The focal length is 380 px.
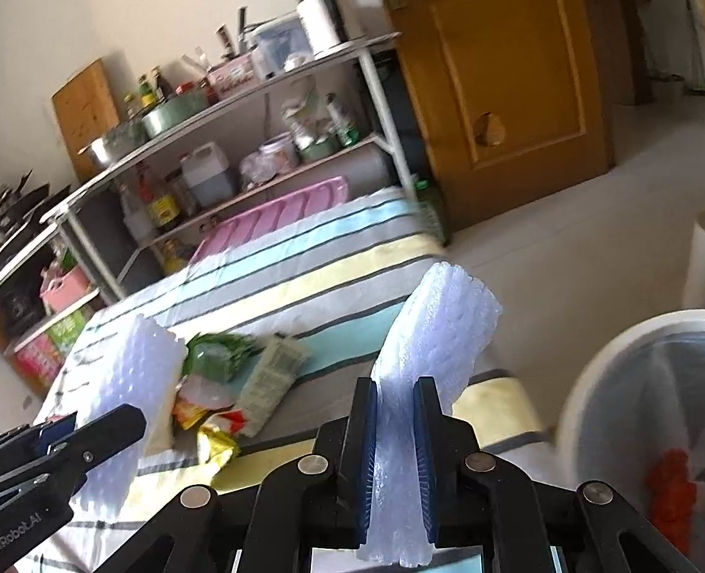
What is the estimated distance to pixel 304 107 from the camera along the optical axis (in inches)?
43.96

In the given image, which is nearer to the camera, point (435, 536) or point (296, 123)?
point (435, 536)

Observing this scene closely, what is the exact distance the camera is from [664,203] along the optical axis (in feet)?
3.356

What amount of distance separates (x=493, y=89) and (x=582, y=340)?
0.839 metres

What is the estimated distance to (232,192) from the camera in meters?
1.295

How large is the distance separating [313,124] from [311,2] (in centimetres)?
47.6

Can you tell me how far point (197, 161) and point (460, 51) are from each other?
0.939 m

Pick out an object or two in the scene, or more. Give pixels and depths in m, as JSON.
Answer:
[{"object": "white trash bin", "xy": [702, 449], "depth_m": 0.238}]

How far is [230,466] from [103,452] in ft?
0.398

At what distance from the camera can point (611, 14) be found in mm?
1587

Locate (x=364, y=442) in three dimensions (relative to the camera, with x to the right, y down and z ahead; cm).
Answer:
(0.2, 3.7, 8.5)

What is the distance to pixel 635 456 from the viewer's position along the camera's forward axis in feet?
0.885

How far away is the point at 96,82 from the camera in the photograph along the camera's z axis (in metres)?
1.053

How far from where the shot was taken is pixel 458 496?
0.222ft

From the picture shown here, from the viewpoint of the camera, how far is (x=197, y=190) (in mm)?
1269

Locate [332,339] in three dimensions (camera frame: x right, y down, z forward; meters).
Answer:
(-0.016, 0.042, 0.305)

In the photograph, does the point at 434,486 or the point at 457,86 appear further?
the point at 457,86

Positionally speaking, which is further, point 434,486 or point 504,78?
point 504,78
